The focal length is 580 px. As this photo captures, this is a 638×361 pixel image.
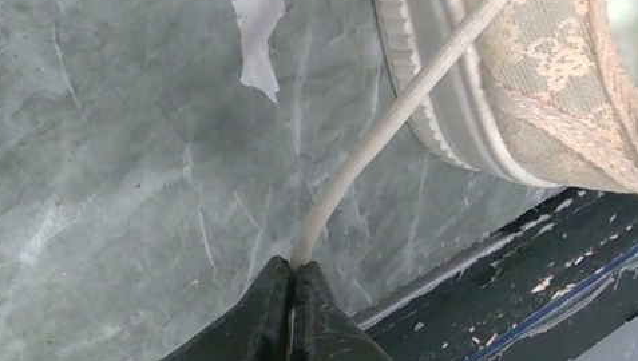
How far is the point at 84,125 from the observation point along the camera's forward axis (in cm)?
15.9

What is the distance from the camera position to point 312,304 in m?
0.107

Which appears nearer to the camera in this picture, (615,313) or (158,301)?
(158,301)

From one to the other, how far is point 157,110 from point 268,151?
3.8 centimetres

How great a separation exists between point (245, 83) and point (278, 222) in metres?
0.052

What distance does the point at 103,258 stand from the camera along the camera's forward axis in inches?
6.99

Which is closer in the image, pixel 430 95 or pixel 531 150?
pixel 531 150

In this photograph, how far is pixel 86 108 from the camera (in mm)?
158

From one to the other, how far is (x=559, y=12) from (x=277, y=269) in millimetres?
90

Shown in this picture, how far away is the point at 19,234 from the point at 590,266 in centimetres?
26.7

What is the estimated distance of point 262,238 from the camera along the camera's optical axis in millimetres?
201

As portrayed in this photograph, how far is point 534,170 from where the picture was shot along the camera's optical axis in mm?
171

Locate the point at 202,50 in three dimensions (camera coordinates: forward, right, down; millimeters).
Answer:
(165, -33, -37)

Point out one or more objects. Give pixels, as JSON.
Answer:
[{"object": "lace", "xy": [397, 107]}]

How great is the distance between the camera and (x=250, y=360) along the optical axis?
0.265 feet

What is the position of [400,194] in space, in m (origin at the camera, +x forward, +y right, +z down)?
(0.221, 0.031, 0.005)

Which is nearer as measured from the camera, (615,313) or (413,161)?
(413,161)

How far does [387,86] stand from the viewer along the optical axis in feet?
0.648
